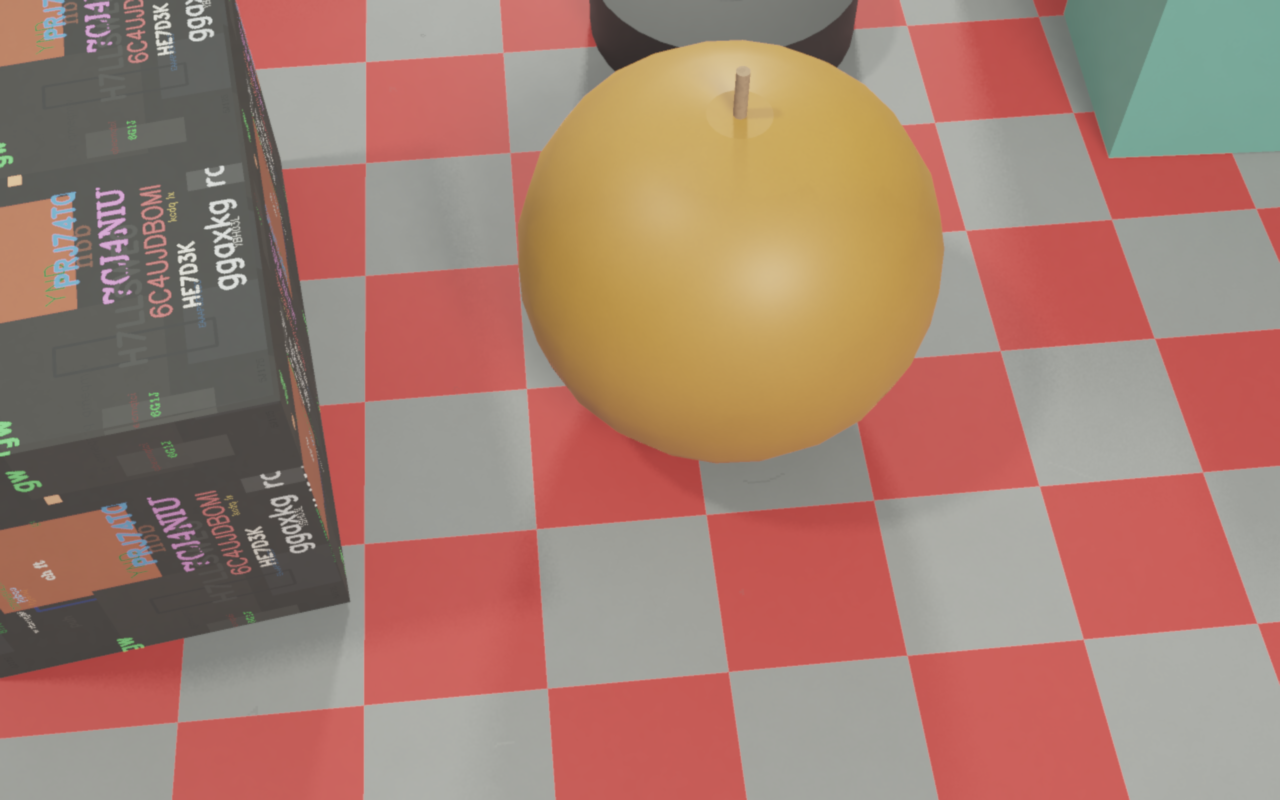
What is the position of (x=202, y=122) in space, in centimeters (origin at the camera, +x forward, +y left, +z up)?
(26.9, 7.8, 4.9)

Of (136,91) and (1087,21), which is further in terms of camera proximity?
(1087,21)

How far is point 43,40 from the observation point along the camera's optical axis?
28.1 centimetres

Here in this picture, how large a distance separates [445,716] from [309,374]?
0.077 meters

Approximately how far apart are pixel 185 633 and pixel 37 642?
0.026 metres

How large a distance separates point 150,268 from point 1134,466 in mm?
198

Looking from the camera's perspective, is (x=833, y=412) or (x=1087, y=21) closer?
(x=833, y=412)

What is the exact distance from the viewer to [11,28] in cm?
28.2

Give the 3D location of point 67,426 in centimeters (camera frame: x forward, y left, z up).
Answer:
(23.3, 8.8, -0.4)

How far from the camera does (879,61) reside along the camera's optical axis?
38.0cm

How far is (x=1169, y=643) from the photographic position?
29.1 cm

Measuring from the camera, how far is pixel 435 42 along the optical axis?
38.4 cm

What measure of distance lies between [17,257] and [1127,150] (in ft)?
0.812

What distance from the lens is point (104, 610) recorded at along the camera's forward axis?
0.275m

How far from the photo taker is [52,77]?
0.275 m

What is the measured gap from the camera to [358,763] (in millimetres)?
277

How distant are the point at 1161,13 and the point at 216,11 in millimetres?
197

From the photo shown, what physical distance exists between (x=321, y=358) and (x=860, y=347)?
0.408 feet

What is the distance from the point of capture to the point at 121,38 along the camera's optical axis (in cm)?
28.1

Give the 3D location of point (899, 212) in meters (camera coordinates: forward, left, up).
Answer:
(0.267, -0.046, 0.033)
